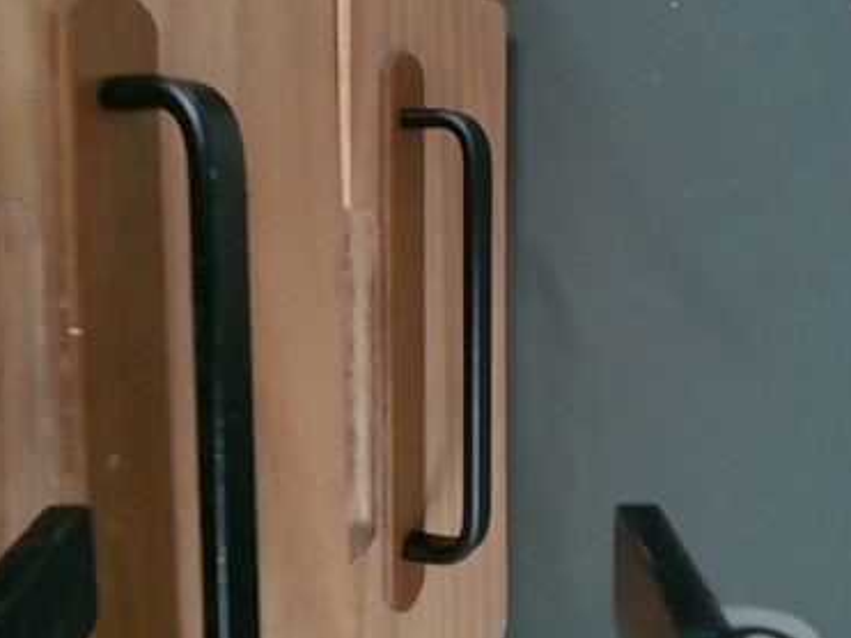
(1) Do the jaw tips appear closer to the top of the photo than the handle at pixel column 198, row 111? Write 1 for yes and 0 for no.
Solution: 0.
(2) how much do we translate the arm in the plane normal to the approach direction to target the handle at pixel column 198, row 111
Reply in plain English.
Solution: 1.3 inches to the left and 2.8 inches up to line up with the handle at pixel column 198, row 111.
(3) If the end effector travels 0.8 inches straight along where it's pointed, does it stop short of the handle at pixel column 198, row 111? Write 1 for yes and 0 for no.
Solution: 1
